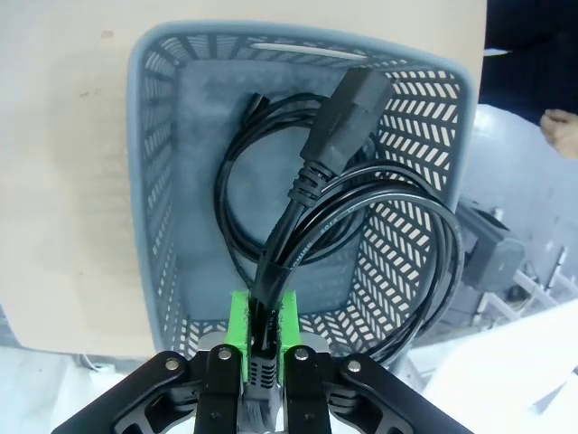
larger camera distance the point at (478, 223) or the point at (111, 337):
The point at (478, 223).
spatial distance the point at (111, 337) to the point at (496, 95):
919 millimeters.
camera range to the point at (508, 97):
617 millimeters.
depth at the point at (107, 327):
346 millimeters.
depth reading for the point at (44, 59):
217 millimeters.
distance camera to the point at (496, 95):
657 millimeters.
